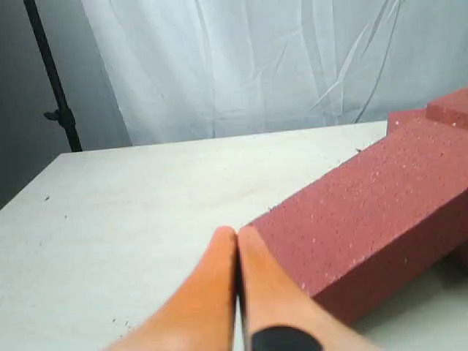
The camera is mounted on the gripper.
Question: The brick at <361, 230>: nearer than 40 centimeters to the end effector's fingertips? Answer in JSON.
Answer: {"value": true}

